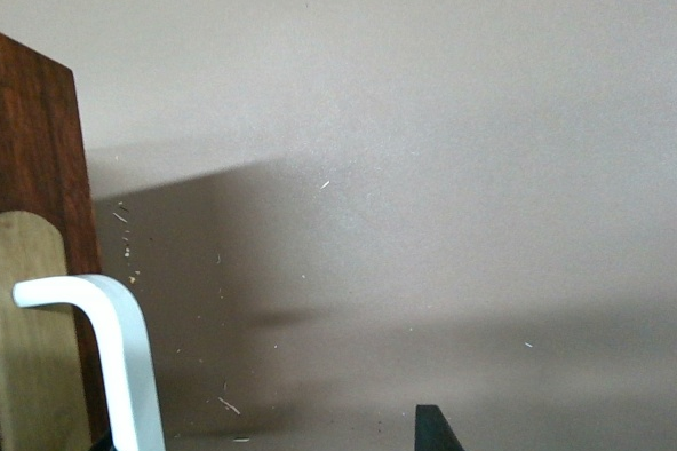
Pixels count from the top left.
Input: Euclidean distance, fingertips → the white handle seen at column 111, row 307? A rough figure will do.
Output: Around 8 centimeters.
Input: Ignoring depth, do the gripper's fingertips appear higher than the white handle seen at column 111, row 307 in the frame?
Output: No.
